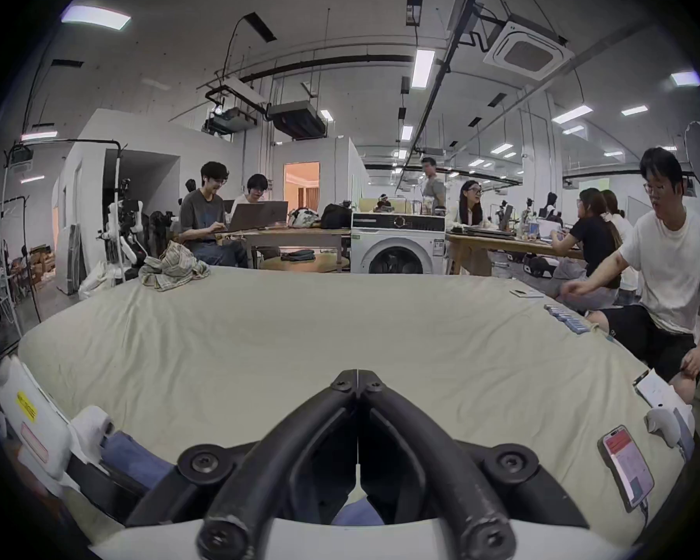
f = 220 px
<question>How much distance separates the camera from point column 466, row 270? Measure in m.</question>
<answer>1.867 m</answer>
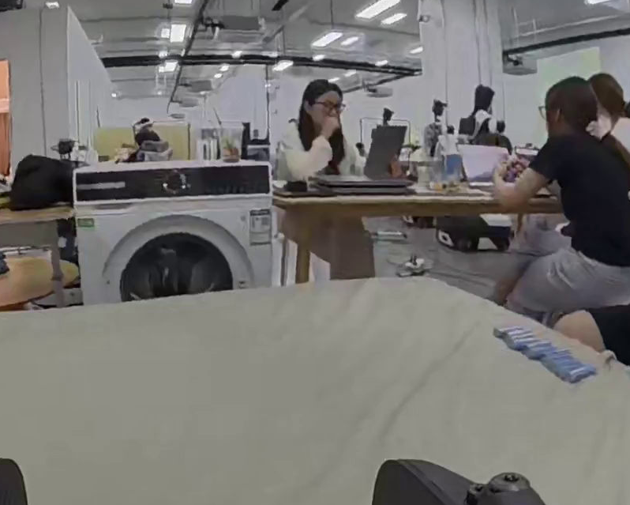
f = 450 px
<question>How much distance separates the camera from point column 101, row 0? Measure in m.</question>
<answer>6.483 m</answer>
